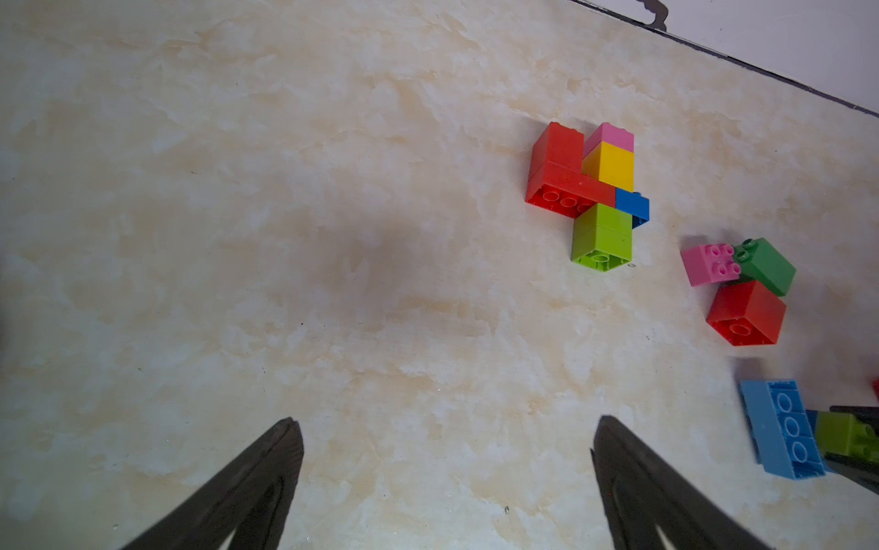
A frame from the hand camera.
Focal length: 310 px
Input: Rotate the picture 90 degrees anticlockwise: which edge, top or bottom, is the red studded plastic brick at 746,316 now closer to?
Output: Top.
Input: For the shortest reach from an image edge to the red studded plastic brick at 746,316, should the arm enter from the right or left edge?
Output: Right.
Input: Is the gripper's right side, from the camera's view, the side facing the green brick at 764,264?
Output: Yes.
